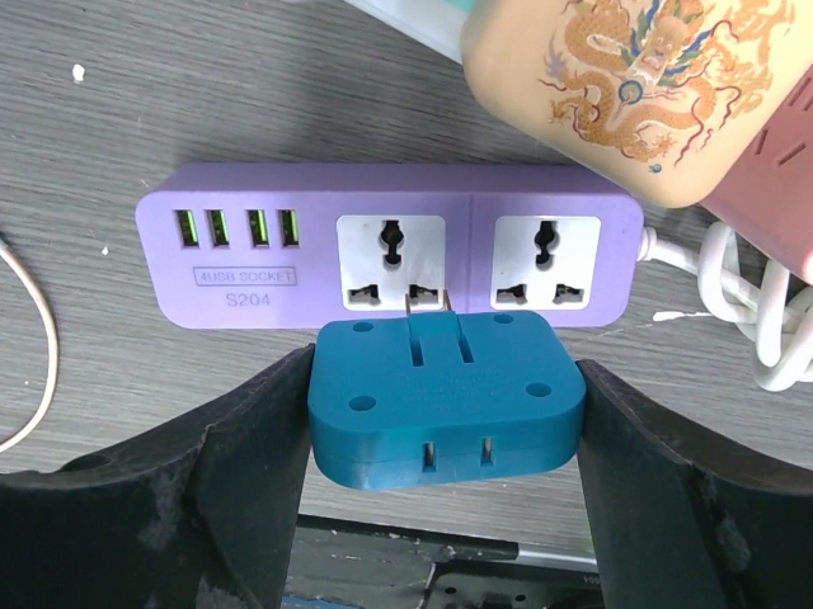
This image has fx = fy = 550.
If your gaze crosses the photo side to side and lands on the blue plug earlier than the purple power strip, which edge is it heading toward, right or left?

left

To approach the purple power strip from the side facing the blue plug, do I come in from the right or left, in the camera view?

right

